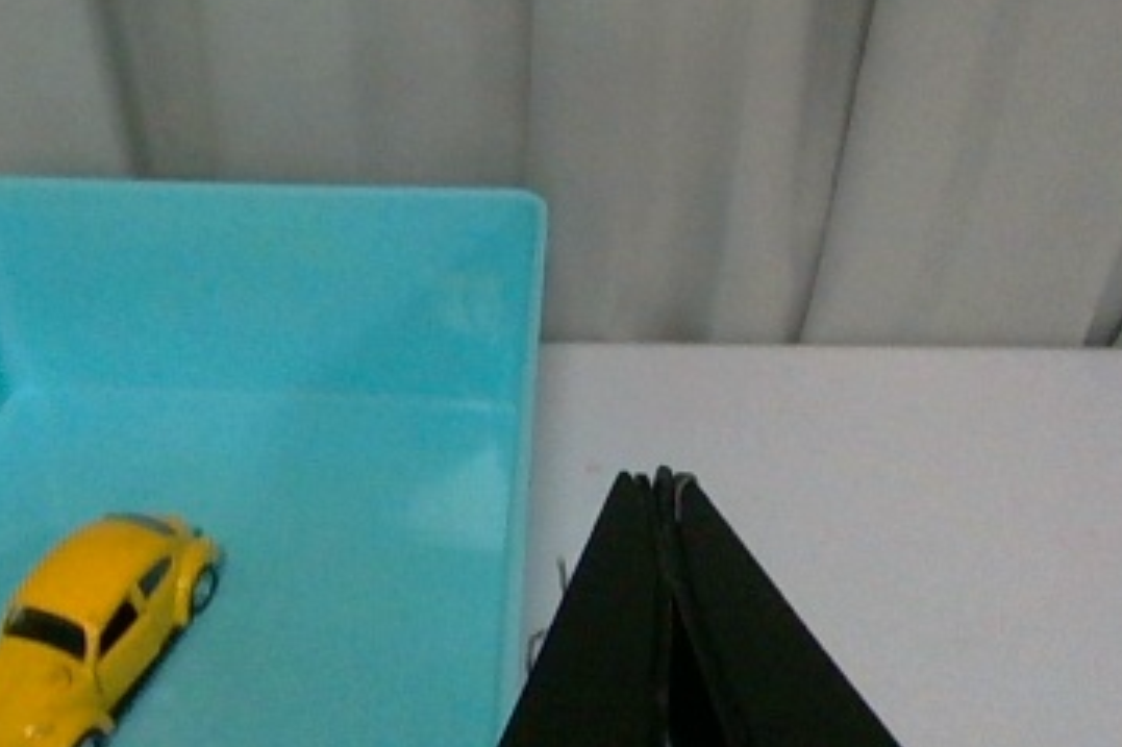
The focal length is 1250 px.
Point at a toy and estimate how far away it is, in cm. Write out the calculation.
Pixel: (126, 582)
Edges: (10, 605), (134, 690)
Size in pixels = sqrt((134 - 10)^2 + (690 - 605)^2) = 150 px
True size ≈ 4.7 cm
Depth = focal length * true size / size in pixels = 1250 * 4.7 / 150 = 39.2 cm
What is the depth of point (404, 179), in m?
0.525
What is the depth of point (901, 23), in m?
0.469
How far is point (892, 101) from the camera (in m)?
0.491
